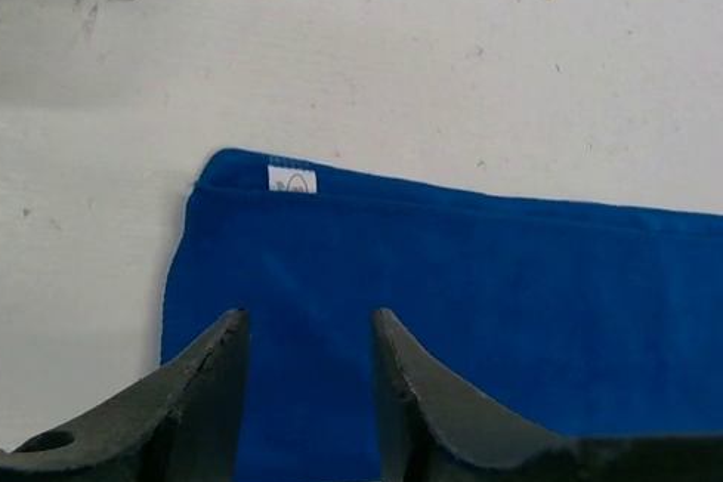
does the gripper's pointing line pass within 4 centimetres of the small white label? no
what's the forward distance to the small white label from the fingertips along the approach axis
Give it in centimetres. 12.8 centimetres
